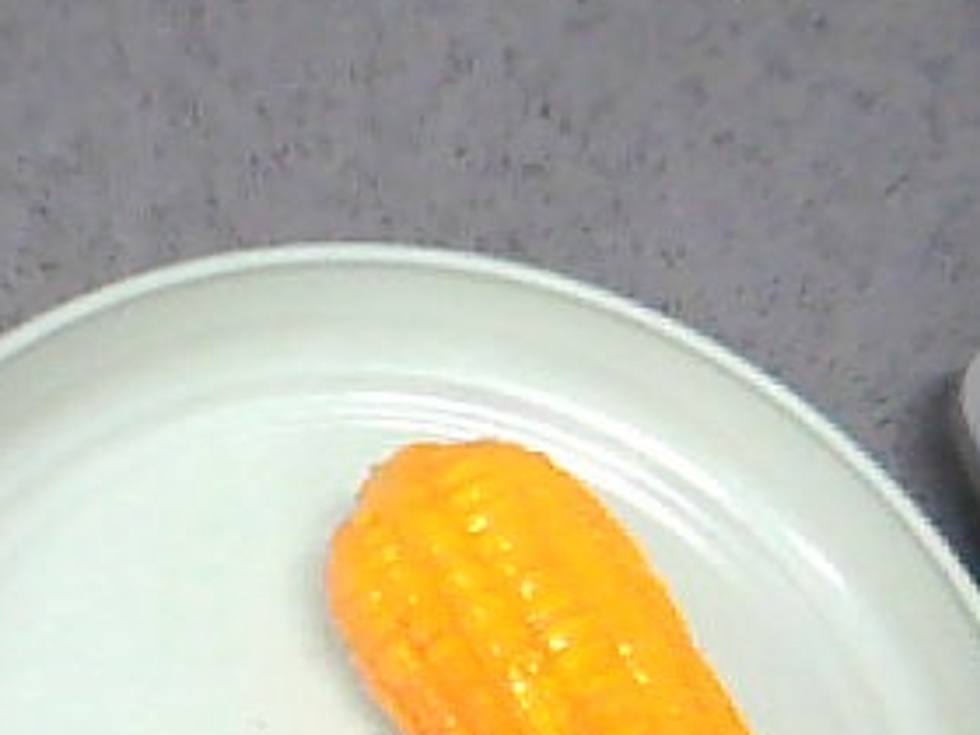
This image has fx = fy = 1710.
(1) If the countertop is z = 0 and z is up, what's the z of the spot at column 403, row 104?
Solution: Its height is 0 mm.
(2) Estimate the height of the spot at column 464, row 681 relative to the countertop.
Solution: It's 37 mm up.
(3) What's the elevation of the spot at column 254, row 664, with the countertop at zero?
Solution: It's 0 mm up.
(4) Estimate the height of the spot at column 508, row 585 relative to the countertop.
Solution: Its height is 42 mm.
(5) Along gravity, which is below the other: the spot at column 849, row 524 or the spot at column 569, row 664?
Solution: The spot at column 849, row 524 is lower.
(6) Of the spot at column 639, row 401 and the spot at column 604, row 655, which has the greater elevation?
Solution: The spot at column 604, row 655 is higher.
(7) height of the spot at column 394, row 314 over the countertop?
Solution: Its height is 19 mm.
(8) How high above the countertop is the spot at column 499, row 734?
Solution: Its height is 36 mm.
